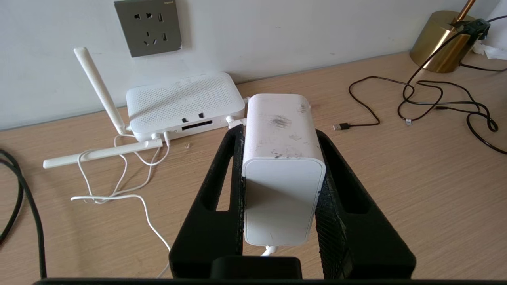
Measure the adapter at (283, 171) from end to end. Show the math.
Actual size ~ 7.2 cm
Endpoints: (282, 245), (285, 93)
Size in pixels = sqrt((285 - 282)**2 + (245 - 93)**2) = 152 px
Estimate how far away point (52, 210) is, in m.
0.36
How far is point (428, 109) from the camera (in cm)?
52.0
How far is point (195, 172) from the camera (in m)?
0.40
